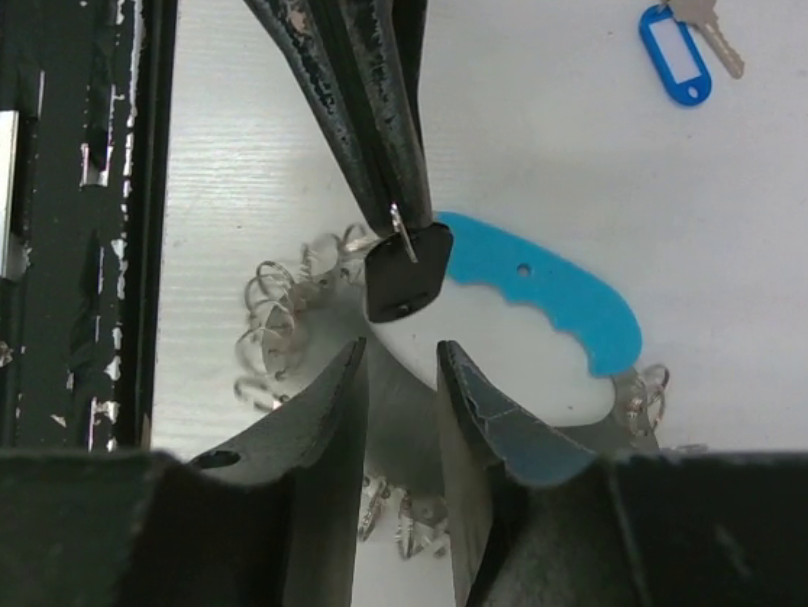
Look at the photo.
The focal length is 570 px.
Which vertical edge of the frame is not the closest one to the light blue curved segment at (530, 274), left or right? -> Left.
If a tool must reach the light blue curved segment from the side not facing the black tag at (401, 286), is that right or left, from the camera's view? -> Right.
Comparing closeness to the camera, which of these claims is accurate: the black tag at (401, 286) is nearer or the light blue curved segment is nearer? -> The black tag is nearer.
